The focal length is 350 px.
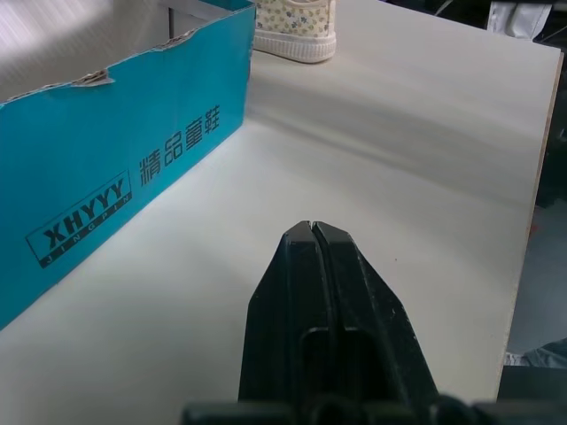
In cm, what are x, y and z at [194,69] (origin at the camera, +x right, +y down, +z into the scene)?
(-4.8, -7.9, 18.9)

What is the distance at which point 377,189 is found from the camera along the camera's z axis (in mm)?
241

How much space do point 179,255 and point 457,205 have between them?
18.5 cm

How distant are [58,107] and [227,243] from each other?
101mm

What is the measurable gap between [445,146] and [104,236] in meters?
0.265

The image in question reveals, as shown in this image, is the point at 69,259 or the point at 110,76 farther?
the point at 69,259

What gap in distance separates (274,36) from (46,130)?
308 millimetres

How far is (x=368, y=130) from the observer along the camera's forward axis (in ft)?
0.970

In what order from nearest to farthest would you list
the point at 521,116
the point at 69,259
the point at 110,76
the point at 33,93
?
the point at 33,93, the point at 110,76, the point at 69,259, the point at 521,116

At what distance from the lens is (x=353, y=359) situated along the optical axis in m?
0.060

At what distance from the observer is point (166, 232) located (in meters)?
0.194

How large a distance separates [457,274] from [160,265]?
162 millimetres

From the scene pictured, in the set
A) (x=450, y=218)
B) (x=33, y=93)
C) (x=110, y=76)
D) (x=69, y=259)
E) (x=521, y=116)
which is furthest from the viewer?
(x=521, y=116)

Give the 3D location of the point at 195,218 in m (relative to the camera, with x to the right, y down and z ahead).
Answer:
(-0.051, 0.003, 0.204)

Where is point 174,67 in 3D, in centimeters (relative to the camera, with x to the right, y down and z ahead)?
(-5.4, -7.3, 17.2)

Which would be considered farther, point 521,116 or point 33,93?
point 521,116

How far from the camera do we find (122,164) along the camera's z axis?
0.171m

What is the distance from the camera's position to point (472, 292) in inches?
7.36

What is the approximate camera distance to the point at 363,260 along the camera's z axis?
75 millimetres

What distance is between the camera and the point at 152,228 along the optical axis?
7.67 inches

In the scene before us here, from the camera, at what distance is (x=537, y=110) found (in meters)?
0.368

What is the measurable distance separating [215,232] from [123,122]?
0.243 feet

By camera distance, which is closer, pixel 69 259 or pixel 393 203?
pixel 69 259
